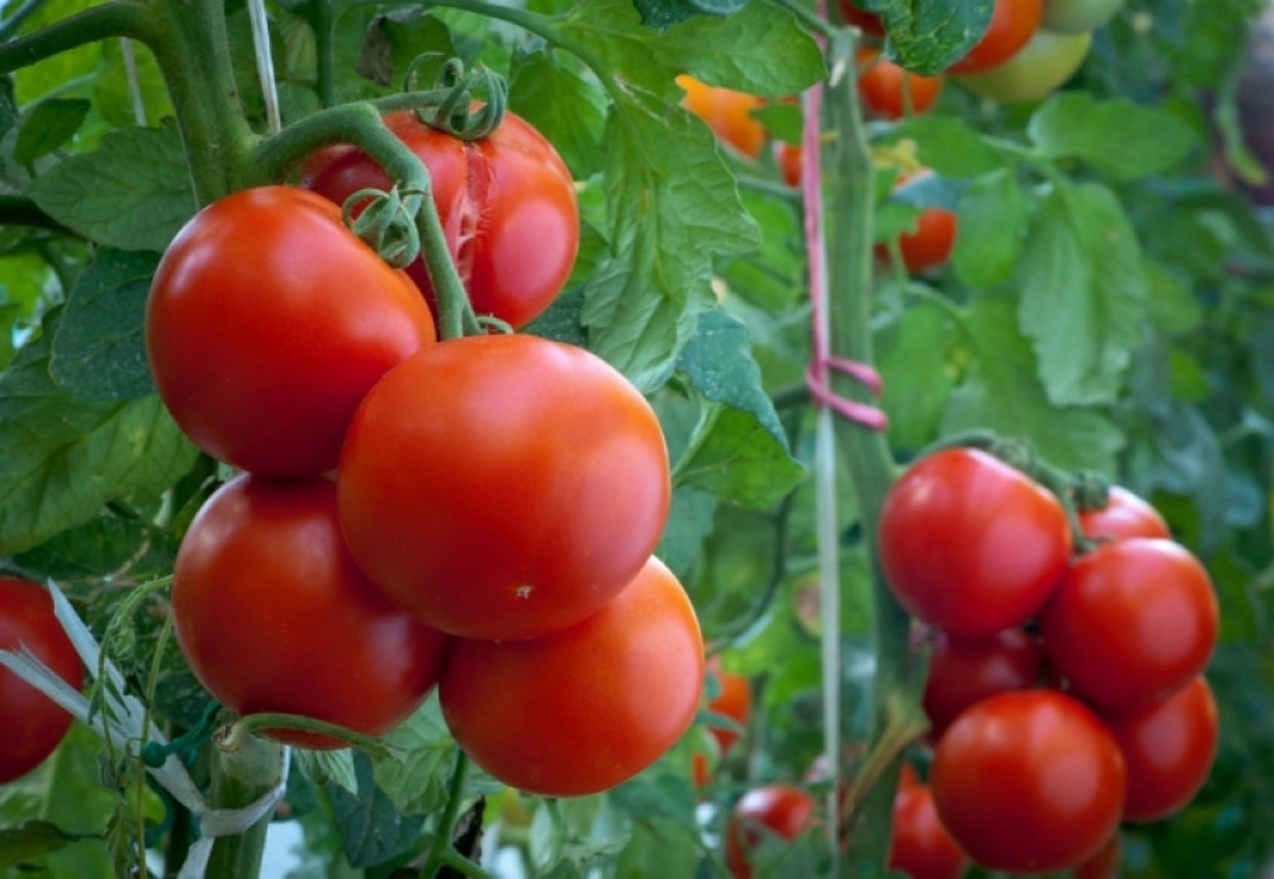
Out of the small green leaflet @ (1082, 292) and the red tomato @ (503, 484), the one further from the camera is the small green leaflet.
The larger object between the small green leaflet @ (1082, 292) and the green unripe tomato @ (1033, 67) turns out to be the small green leaflet.
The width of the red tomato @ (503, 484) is 0.07 meters.
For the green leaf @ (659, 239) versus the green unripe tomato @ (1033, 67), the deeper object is the green unripe tomato.
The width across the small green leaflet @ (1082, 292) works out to 0.05 meters.
